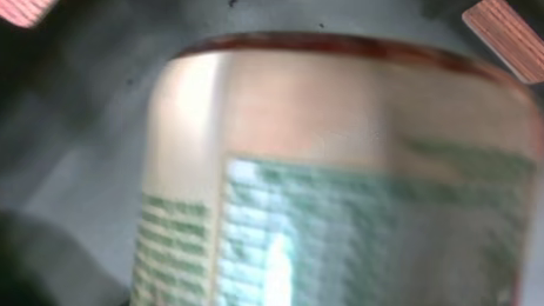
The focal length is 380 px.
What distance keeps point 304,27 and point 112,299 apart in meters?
0.09

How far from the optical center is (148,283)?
0.07 m

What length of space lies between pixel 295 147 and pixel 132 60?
65 mm

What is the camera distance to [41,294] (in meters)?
0.10

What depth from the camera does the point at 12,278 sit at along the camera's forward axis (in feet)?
0.34

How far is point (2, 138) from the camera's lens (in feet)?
0.31

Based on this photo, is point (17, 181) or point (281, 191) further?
point (17, 181)

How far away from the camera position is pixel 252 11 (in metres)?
0.10

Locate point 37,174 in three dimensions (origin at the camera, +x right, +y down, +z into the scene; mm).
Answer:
(-58, 6, 101)

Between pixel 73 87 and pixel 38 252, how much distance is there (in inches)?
1.72

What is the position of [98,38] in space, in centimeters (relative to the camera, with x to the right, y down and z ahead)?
(-4.0, -2.7, 9.5)

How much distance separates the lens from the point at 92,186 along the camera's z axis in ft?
0.34

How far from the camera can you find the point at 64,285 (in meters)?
0.10

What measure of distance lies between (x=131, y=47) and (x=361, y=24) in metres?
0.06

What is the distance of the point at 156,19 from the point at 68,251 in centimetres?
6.4

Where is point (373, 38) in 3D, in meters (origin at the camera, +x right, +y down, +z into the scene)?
(0.027, -0.031, 0.101)

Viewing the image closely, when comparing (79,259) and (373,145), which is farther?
(79,259)

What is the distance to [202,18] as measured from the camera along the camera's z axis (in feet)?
0.33

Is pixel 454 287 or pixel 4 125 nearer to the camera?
pixel 454 287

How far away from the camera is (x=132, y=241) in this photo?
0.10 metres

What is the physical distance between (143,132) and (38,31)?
0.03m
